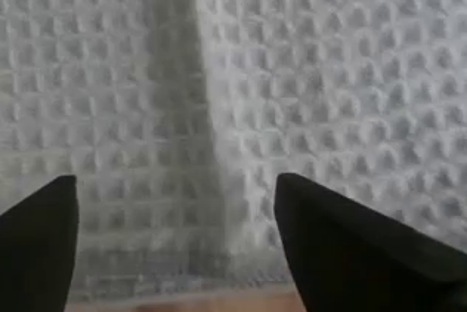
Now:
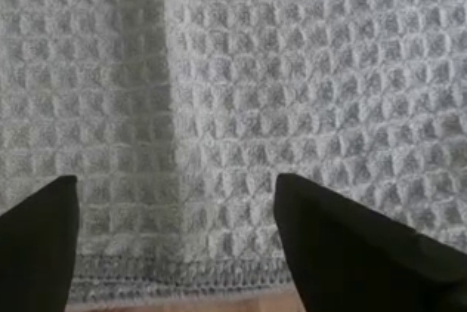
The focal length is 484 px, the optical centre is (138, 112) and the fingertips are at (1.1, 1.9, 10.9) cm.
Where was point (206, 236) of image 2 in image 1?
[250, 228]
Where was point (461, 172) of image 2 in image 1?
out of view
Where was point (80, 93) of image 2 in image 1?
[116, 91]
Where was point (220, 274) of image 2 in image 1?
[266, 266]
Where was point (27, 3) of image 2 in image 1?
[59, 4]
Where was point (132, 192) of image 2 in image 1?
[173, 187]
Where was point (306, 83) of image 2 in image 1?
[345, 67]
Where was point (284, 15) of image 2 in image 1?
out of view
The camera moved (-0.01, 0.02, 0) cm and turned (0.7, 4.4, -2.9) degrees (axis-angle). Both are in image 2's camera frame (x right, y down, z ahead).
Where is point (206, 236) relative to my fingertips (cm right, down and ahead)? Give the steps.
Same point in image 1: (250, 228)
Lens distortion: small
Without the rotation = (250, 228) rotated by (-0.7, -4.4, 2.9) degrees = (206, 237)
Parallax in y = 237 - 236 = 1 px, too small to triangulate
Depth ~ 12.5 cm
Right of the camera = (x - centre x) * depth / focal length = (206 - 138) * 12.5 / 484 = 1.8 cm
Down from the camera = (y - centre y) * depth / focal length = (236 - 112) * 12.5 / 484 = 3.2 cm
Offset = (right, down, depth) - fingertips = (1.8, 3.2, 12.5) - (1.1, 1.9, 10.9) = (0.7, 1.3, 1.6) cm
Is that point where the fingertips would close? no
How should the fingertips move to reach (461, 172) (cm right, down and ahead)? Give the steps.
Same point in image 1: out of view, so can't triangulate
Depth ~ 12.7 cm
Right of the camera = (x - centre x) * depth / focal length = (461 - 138) * 12.7 / 484 = 8.5 cm
Down from the camera = (y - centre y) * depth / focal length = (172 - 112) * 12.7 / 484 = 1.6 cm
Offset = (right, down, depth) - fingertips = (8.5, 1.6, 12.7) - (1.1, 1.9, 10.9) = (7.4, -0.3, 1.8) cm
Is that point where the fingertips would close? no
